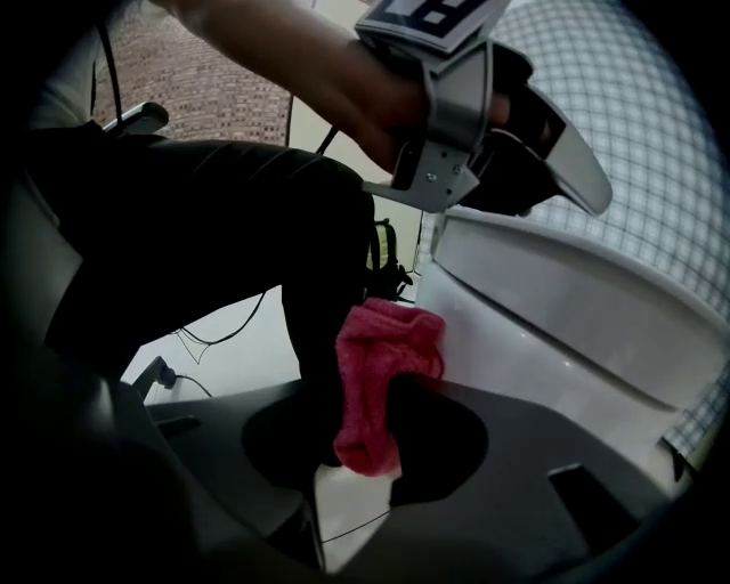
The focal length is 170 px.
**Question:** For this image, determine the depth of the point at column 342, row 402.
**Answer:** About 70 millimeters

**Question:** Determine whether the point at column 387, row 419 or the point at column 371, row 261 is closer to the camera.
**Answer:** The point at column 387, row 419

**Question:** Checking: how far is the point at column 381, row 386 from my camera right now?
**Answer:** About 68 millimeters

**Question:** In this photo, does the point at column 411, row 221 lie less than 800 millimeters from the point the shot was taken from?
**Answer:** Nope

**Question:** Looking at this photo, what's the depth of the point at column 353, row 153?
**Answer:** About 675 millimeters

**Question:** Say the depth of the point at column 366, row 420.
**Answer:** About 67 millimeters

